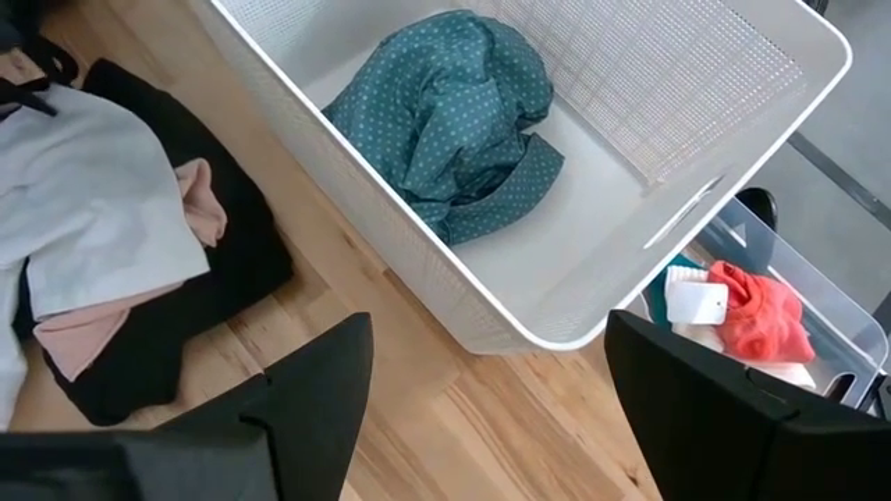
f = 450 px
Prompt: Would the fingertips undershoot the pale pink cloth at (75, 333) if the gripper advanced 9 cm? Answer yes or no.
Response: yes

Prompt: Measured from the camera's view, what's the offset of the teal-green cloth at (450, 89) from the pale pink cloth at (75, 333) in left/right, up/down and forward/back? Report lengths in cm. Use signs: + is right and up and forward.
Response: 27.2, 18.4, 2.2

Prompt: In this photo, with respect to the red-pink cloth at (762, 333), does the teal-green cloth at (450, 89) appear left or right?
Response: left

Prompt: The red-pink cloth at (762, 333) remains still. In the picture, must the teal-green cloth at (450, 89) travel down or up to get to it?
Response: down

